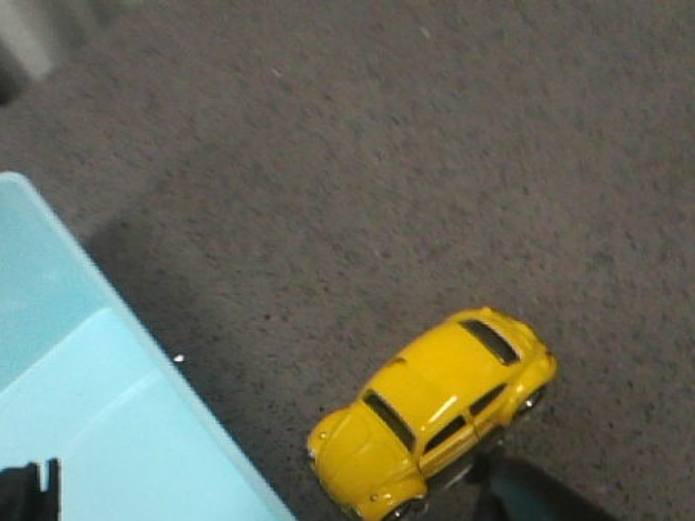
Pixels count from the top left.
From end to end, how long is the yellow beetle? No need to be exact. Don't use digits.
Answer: ten centimetres
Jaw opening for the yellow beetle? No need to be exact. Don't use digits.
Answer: five centimetres
